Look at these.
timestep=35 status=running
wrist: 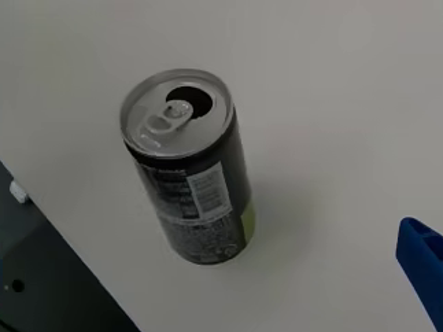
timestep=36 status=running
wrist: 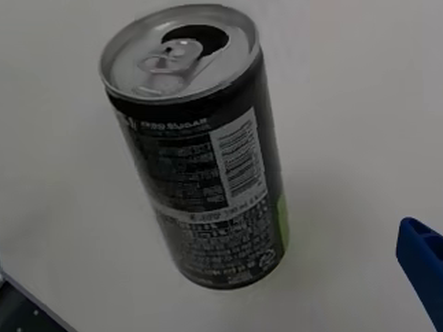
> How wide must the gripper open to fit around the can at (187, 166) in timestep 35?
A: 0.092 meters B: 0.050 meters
B
